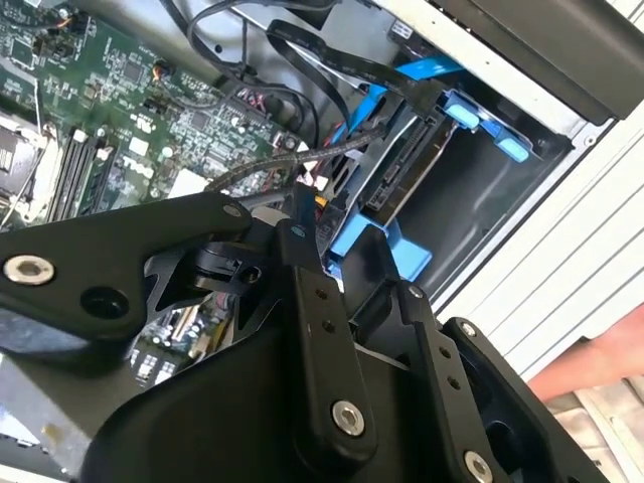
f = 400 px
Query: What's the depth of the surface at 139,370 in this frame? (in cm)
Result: About 42.6 centimetres.
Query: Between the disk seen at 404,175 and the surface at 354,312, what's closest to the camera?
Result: Closer: the surface at 354,312
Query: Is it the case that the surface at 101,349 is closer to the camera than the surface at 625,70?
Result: Yep.
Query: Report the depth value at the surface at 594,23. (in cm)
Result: Its depth is about 15.8 centimetres.
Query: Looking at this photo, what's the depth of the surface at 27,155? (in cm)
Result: Depth: 33.6 centimetres.
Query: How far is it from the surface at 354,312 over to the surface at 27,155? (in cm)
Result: Best guess: 34.2 centimetres.
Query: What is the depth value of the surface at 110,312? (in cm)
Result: The camera is 7.1 centimetres from the surface at 110,312.
